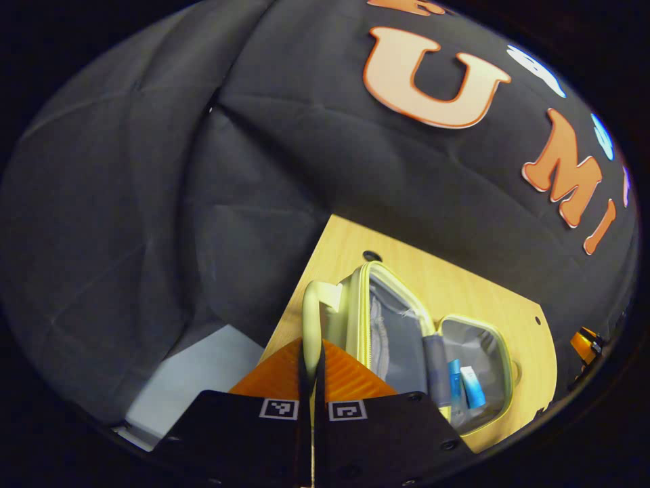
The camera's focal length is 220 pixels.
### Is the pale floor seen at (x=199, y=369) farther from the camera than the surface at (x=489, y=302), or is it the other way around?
I think the pale floor seen at (x=199, y=369).

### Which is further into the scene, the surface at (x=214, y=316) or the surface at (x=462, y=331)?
The surface at (x=214, y=316), I'd say.

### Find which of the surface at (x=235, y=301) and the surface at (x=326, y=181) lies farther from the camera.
The farther one is the surface at (x=235, y=301).

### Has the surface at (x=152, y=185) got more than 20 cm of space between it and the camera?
yes

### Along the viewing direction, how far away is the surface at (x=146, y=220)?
I'd say 38.8 cm.

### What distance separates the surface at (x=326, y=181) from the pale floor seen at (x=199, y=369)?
Straight line: 101.7 cm.

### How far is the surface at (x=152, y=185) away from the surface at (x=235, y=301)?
About 66.5 cm, straight-line.

